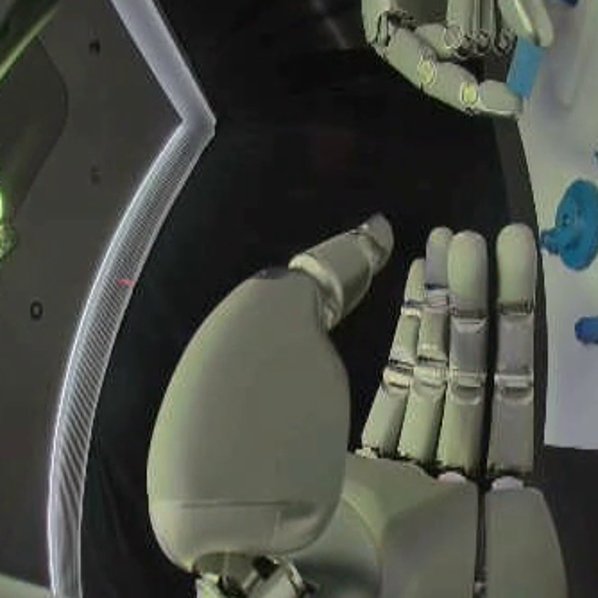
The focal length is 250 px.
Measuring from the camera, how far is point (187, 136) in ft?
4.763

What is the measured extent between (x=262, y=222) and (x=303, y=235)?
21.4 centimetres

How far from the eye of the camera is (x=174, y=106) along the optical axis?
1.324 meters

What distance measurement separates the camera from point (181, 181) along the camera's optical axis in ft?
4.725

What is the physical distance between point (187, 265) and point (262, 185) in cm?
44.8

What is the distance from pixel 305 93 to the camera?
120.9 cm

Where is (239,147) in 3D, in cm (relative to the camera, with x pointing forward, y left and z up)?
(128.7, 36.3, 68.6)

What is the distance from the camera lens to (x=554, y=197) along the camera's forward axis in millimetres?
148

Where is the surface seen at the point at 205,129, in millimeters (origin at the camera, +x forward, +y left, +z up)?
(1550, 707, 959)

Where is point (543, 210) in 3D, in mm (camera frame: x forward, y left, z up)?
(175, -273, 89)

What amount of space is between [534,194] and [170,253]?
4.505 ft

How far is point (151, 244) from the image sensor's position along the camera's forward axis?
1.287 m

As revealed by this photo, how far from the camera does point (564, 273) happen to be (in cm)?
12.8

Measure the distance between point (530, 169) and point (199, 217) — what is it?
50.47 inches

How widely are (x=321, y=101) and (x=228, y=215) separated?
0.664 metres

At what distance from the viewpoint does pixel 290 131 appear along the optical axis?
3.644 ft

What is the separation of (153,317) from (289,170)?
0.823 meters

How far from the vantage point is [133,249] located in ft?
3.947
